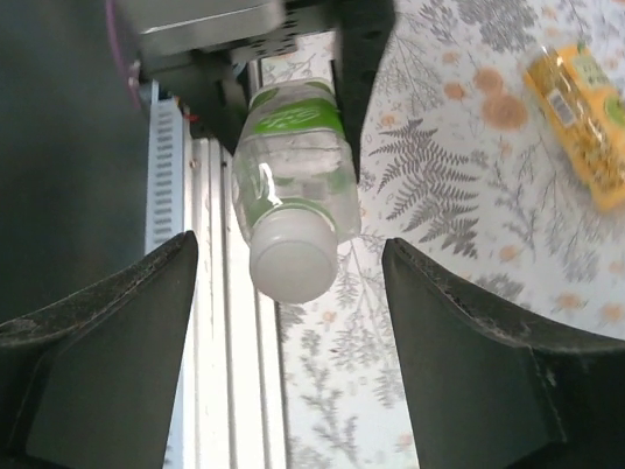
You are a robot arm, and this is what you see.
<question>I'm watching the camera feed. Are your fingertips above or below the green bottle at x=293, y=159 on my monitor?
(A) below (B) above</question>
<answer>A</answer>
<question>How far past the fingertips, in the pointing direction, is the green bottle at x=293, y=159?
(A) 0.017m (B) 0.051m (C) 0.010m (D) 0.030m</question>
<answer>B</answer>
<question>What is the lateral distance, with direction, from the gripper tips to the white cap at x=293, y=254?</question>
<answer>right: 0.001m</answer>
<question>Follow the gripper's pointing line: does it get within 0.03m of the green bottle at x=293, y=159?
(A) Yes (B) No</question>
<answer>A</answer>
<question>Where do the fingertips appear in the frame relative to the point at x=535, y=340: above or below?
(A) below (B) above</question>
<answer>B</answer>
